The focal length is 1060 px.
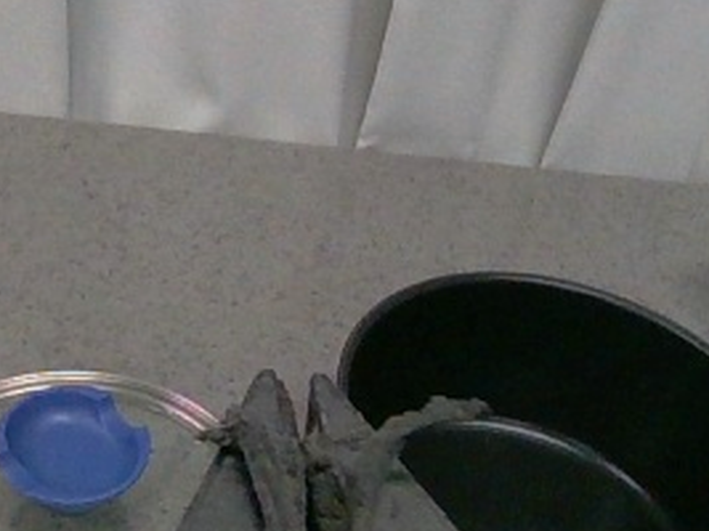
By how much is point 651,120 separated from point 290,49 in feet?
0.787

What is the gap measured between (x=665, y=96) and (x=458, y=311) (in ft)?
1.010

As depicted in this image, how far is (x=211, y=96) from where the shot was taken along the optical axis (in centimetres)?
70.4

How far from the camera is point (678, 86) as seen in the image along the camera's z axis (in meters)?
0.706

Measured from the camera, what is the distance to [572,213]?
70.0 centimetres

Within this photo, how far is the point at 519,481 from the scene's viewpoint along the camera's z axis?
0.490 m

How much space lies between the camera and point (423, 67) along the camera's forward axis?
2.247 ft

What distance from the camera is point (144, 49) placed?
68.6 cm

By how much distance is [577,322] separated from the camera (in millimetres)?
477

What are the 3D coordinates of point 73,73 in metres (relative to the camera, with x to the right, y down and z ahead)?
(-0.190, -0.131, 0.696)

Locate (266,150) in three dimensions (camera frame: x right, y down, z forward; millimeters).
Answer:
(-59, -77, 707)

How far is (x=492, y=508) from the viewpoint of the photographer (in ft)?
1.558

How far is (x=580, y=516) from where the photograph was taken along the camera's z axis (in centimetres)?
47.9

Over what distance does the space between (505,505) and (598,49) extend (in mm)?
326

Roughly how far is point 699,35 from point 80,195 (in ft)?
1.280

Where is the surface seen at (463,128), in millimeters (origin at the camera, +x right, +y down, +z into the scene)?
(70, -92, 725)

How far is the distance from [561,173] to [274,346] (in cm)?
28.2

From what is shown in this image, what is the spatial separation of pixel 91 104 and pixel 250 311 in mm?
234

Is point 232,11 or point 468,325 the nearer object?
point 468,325
